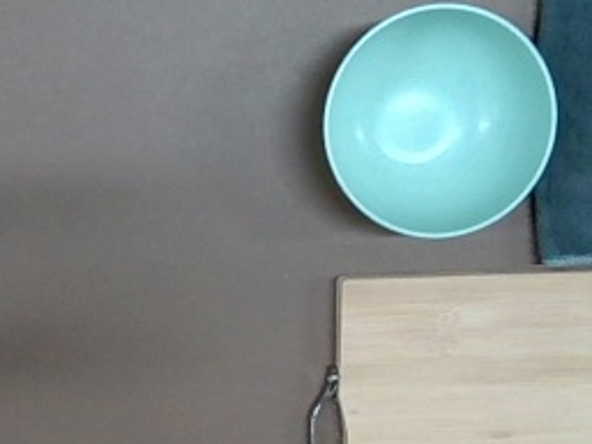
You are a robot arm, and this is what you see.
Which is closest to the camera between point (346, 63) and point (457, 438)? Point (346, 63) is closer.
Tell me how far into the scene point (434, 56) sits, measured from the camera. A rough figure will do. About 0.56 m.
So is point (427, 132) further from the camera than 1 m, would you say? No
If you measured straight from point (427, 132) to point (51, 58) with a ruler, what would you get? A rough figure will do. approx 0.24 m
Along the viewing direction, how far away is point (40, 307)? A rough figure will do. Approximately 0.56 m.
